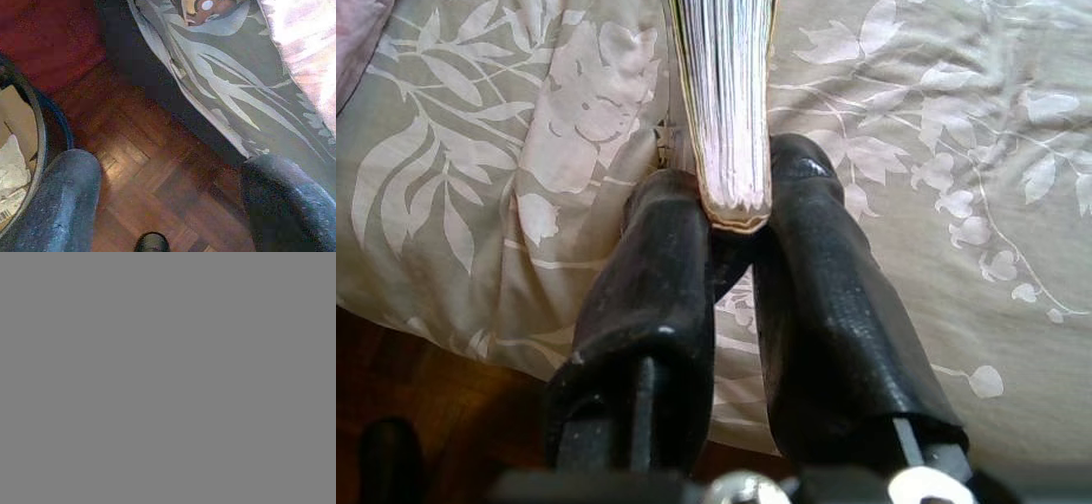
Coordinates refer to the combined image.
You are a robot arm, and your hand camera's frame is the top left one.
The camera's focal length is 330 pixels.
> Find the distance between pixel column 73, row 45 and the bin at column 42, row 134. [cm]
About 28.9 cm
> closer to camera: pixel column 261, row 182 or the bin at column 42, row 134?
Pixel column 261, row 182
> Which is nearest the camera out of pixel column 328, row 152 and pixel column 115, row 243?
Pixel column 328, row 152
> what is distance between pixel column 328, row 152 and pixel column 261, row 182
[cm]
About 31.1 cm
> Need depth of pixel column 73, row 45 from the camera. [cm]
About 62.3 cm
